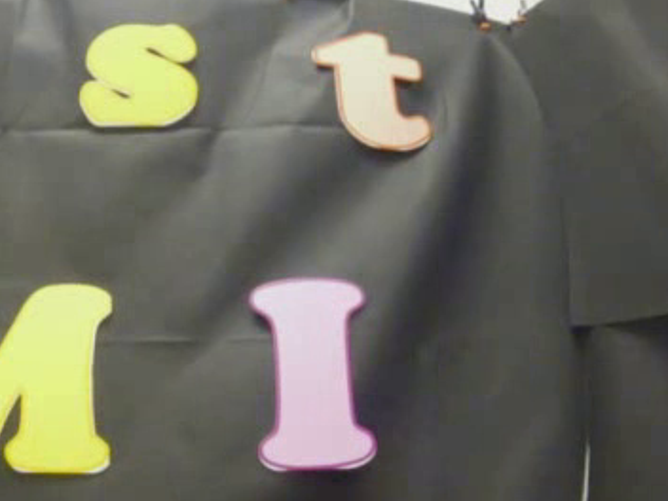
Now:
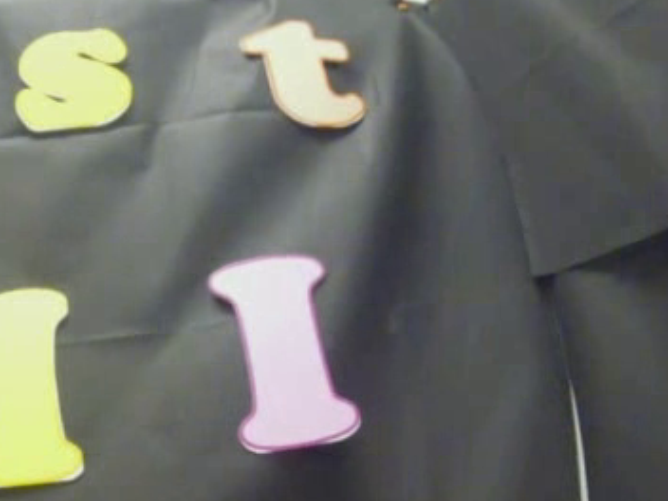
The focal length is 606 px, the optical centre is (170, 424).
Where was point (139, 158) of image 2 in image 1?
[197, 163]
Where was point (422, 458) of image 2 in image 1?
[431, 489]
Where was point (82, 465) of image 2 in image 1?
[108, 460]
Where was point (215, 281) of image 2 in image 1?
[256, 297]
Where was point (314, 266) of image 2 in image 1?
[355, 293]
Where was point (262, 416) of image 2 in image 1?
[283, 435]
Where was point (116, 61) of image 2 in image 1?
[184, 60]
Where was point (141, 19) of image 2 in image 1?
[214, 17]
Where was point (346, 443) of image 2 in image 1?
[359, 469]
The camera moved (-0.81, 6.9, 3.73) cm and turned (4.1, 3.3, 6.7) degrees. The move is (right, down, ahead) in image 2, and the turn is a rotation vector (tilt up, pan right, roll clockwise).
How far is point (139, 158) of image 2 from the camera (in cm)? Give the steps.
In image 1: (197, 163)
Lens distortion: too large to triangulate
Estimated depth ≈ 84.5 cm
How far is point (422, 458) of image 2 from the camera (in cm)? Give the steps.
In image 1: (431, 489)
Lens distortion: too large to triangulate
Estimated depth ≈ 79.4 cm
